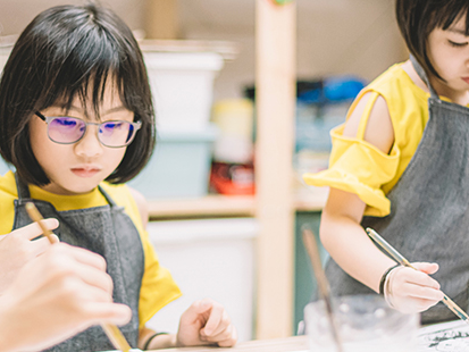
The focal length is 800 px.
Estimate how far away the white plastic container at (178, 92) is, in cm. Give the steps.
Opposite edges: (183, 52), (183, 131)
True span ≈ 18.7 cm
Apparent span = 131 − 52 = 79 px
Depth = focal length × true span / apparent span = 800 × 18.7 / 79 = 189.4 cm
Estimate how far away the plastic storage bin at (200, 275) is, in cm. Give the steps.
Opposite edges: (239, 217), (239, 341)
True span ≈ 29.7 cm
Apparent span = 341 − 217 = 124 px
Depth = focal length × true span / apparent span = 800 × 29.7 / 124 = 191.6 cm
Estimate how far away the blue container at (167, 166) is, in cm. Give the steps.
Opposite edges: (128, 183), (208, 183)
True span ≈ 19.2 cm
Apparent span = 208 − 128 = 80 px
Depth = focal length × true span / apparent span = 800 × 19.2 / 80 = 192.0 cm
